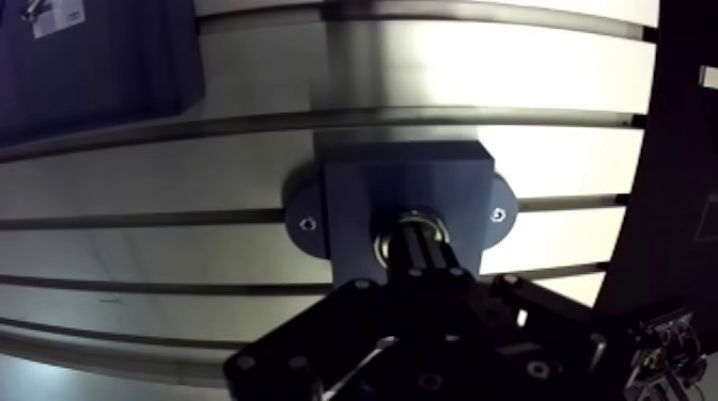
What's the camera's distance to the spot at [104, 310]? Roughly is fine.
Roughly 25 cm.
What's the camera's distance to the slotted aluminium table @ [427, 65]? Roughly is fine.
Roughly 17 cm.
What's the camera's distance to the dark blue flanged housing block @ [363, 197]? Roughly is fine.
Roughly 18 cm.
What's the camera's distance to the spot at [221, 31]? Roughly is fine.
Roughly 17 cm.
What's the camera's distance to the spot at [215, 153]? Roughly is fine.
Roughly 19 cm.
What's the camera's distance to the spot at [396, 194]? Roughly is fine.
Roughly 18 cm.
